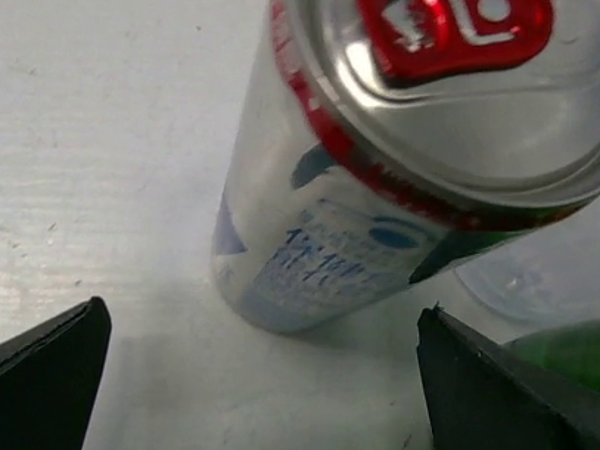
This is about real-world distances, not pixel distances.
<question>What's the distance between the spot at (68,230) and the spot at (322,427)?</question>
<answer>10.3 centimetres</answer>
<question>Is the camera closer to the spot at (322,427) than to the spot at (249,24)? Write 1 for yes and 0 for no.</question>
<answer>1</answer>
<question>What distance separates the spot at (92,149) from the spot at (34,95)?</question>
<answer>2.7 centimetres</answer>
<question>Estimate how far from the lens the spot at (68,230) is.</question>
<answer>18.3 centimetres</answer>
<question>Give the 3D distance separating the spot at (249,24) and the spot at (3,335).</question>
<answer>13.8 centimetres</answer>
